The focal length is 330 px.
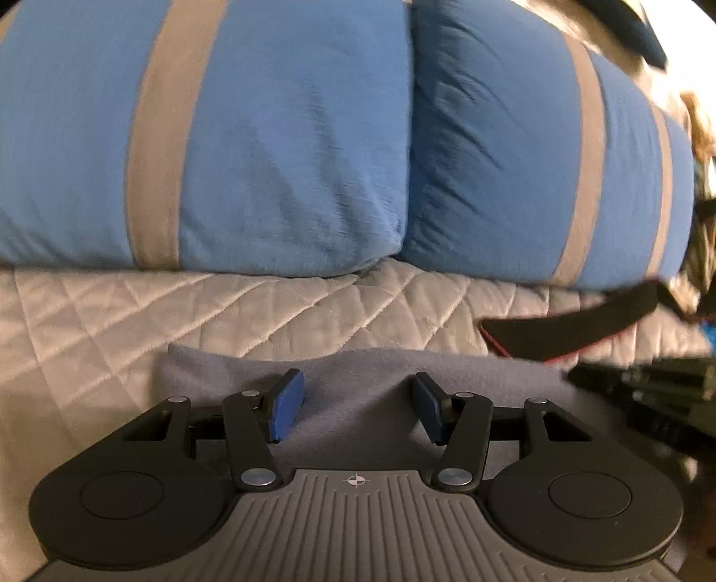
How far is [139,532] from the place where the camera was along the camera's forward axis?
0.129 feet

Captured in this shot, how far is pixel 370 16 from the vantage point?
0.680 ft

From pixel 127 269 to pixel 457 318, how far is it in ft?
0.871

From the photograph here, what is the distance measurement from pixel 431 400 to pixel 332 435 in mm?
46

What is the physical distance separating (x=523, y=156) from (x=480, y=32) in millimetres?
132

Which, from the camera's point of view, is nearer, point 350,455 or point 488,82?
point 350,455

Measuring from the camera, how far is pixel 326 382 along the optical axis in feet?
0.485

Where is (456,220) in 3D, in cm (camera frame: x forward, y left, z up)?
(28.8, -9.3, 7.6)

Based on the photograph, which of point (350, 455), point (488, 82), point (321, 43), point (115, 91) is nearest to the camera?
point (350, 455)

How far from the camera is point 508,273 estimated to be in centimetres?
32.3

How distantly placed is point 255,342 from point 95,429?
0.108 meters

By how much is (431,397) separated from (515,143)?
0.863 ft

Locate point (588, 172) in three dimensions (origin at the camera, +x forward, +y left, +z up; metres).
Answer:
(0.284, -0.260, 0.145)

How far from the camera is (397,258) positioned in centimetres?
30.3

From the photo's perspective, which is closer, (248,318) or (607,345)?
(248,318)

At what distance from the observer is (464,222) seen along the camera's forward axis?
288 millimetres

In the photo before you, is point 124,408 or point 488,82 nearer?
point 124,408

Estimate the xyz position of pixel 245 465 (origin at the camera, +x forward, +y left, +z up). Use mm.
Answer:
(65, 24, -36)

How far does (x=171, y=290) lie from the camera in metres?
0.213

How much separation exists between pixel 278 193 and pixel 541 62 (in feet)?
0.981

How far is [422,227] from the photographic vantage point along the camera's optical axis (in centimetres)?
29.5

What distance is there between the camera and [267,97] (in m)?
0.194

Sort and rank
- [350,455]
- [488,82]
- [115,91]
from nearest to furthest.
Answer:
[350,455]
[115,91]
[488,82]
